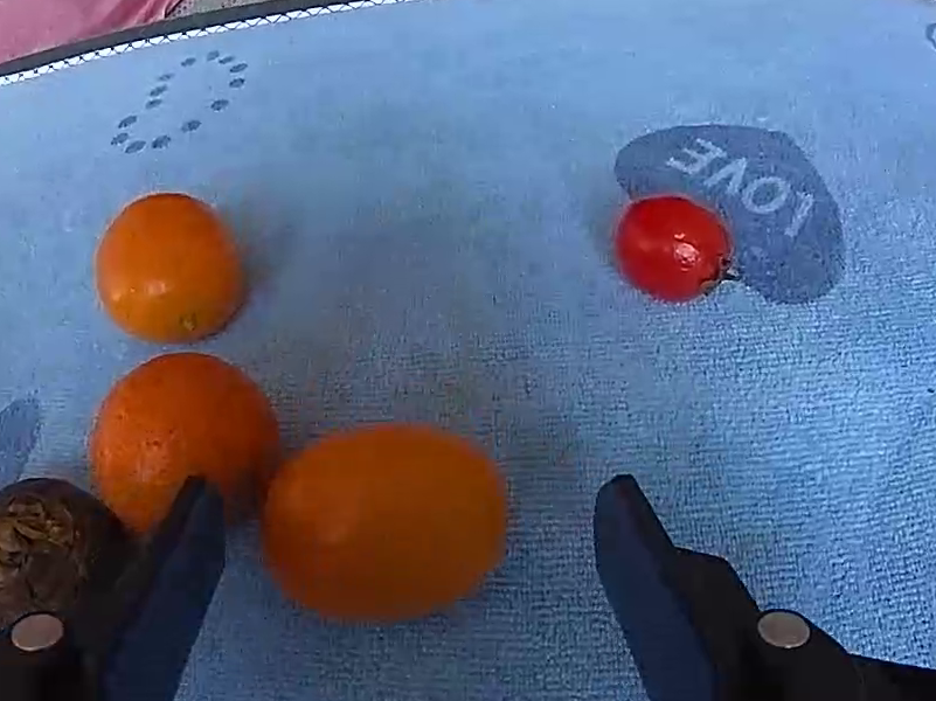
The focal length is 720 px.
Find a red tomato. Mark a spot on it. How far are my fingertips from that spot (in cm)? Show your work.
Where the fingertips would meet: pixel (410, 507), depth ≈ 12.9 cm
Red tomato: pixel (671, 247), depth ≈ 15.3 cm
Ahead = object depth - fingertip depth = 15.3 - 12.9 = 2.4 cm
Right of the fingertips ≈ 5.9 cm
Down from the fingertips ≈ -5.0 cm
Straight-line distance = √(ahead² + right² + down²) = √(2.4² + 5.9² + (-5.0)²) = 8.1 cm
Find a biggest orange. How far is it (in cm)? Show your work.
Position in the image: (383, 519)
Edges: (261, 522), (506, 522)
Apparent size = 506 - 261 = 245 px
True size ≈ 4.2 cm
Distance = focal length · true size / apparent size = 720 · 4.2 / 245 = 12.3 cm
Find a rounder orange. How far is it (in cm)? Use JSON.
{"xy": [181, 437], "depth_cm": 12.2}
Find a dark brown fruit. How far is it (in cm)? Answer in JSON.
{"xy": [42, 554], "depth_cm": 12.3}
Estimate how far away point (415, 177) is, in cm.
21.3
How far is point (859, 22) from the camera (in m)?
0.245
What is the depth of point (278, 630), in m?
0.128
